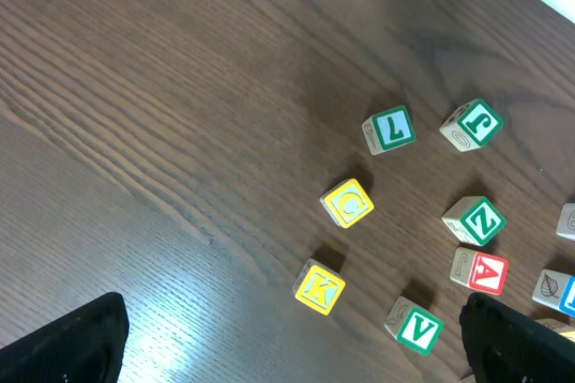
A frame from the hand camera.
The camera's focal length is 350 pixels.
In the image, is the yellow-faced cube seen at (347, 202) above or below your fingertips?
above
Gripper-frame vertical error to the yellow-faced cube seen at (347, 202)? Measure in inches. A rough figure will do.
2 down
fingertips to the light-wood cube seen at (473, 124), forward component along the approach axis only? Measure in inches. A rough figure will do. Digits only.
8
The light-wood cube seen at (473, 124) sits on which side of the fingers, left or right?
right
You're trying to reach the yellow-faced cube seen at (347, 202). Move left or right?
right
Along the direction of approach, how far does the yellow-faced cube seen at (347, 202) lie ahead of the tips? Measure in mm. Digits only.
172
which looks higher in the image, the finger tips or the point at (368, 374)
the finger tips
